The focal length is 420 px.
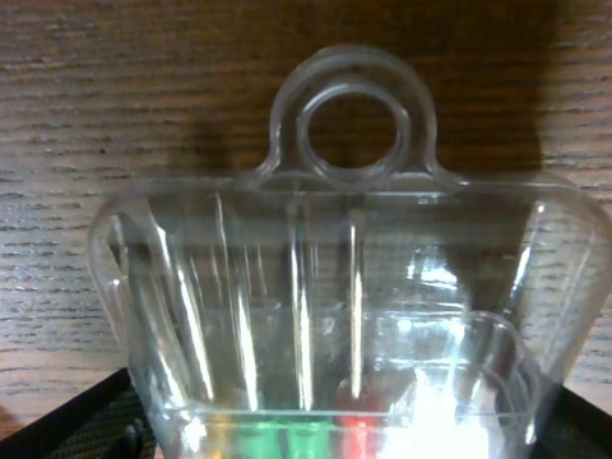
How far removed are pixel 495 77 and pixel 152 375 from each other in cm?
8.9

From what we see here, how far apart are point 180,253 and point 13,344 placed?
0.176ft

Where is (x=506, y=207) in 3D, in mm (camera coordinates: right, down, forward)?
(34, -4, 68)

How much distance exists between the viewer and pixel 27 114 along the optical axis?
66mm

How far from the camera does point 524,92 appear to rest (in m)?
0.060

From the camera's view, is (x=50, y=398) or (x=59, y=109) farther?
(x=50, y=398)

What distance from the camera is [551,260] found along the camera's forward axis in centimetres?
7.4

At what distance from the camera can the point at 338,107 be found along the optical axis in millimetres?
63

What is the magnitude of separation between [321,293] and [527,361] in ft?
0.161

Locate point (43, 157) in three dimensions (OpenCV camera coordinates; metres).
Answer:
(-0.043, -0.012, 0.070)

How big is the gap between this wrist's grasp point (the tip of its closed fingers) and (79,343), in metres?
0.056

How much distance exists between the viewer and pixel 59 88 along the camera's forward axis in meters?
0.064

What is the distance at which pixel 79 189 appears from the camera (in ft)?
0.240

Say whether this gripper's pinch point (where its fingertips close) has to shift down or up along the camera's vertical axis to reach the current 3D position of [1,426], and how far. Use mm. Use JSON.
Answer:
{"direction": "down", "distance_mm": 19}

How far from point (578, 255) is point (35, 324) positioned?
0.112m

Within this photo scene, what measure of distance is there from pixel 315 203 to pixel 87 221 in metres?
0.042

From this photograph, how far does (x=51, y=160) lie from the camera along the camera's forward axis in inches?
2.77

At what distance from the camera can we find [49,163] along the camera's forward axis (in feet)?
0.232

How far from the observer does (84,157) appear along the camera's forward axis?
70 mm

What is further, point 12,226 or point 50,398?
point 50,398

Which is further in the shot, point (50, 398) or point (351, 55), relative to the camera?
point (50, 398)

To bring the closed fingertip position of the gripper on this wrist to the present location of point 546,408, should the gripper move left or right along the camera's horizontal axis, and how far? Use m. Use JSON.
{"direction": "right", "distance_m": 0.038}

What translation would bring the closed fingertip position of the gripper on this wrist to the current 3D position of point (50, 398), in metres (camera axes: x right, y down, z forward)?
(-0.069, 0.008, 0.013)

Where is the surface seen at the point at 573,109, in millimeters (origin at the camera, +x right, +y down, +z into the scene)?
(41, -19, 61)
